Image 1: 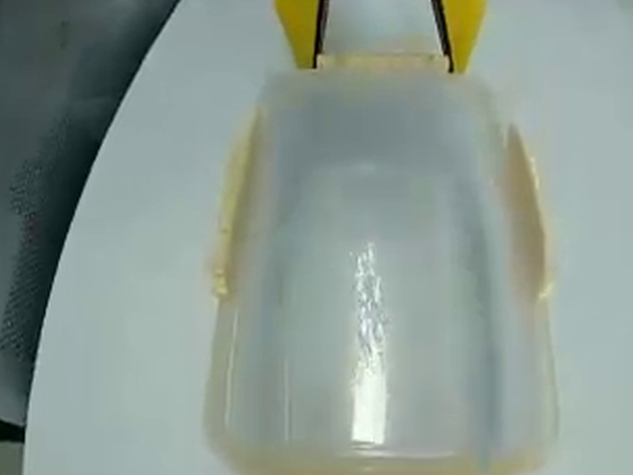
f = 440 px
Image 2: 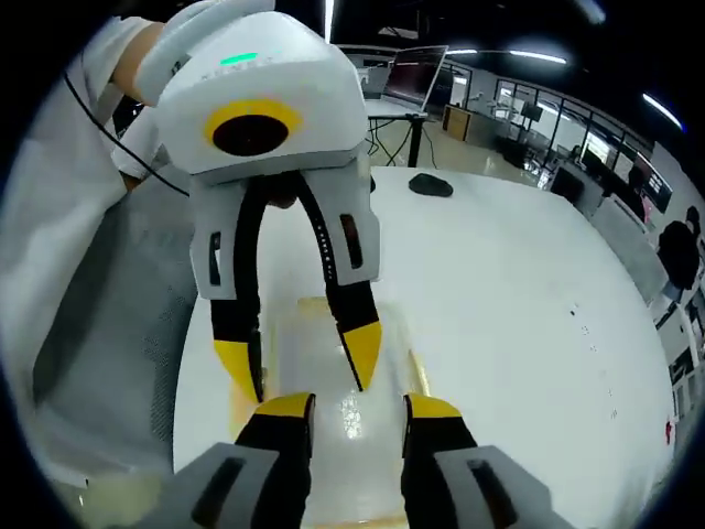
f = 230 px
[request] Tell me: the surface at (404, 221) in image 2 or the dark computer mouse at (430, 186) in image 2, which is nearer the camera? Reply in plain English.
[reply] The surface at (404, 221) in image 2 is closest.
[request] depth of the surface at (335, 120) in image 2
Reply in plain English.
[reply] Somewhere near 6.4 centimeters.
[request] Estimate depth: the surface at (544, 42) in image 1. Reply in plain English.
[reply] 31.9 centimeters or so.
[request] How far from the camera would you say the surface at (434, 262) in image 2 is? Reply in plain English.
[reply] 33.0 centimeters or so.
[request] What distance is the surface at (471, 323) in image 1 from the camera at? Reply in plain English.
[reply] About 18.4 centimeters from the camera.
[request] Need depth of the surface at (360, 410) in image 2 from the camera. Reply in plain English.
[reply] Depth: 19.7 centimeters.
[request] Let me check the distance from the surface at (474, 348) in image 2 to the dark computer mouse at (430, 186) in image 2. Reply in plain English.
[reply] My estimate is 36.5 centimeters.
